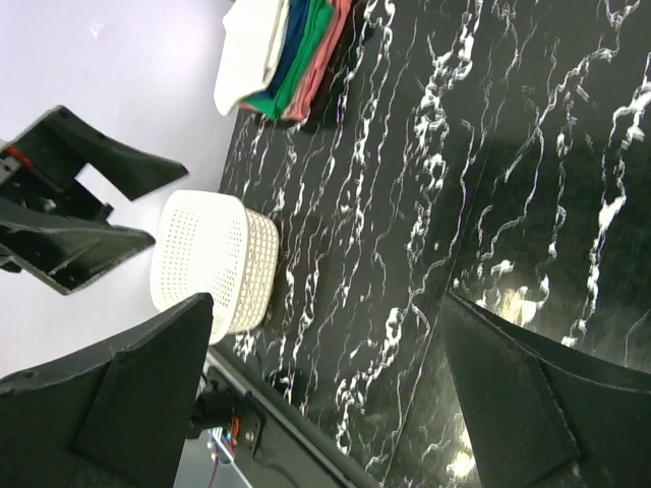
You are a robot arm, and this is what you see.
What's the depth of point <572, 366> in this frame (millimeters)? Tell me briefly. Relative to the camera, point <572, 366> sits at a depth of 79 millimeters.
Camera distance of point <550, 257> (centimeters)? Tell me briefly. The depth of point <550, 257> is 36.6 centimeters.
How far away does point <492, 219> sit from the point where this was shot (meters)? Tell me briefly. From the viewpoint of this photo, point <492, 219> is 0.412 meters away.
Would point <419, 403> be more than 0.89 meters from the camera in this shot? No
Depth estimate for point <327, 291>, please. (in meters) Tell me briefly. Point <327, 291> appears at a camera distance of 0.577 meters.
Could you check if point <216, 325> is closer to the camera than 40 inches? Yes
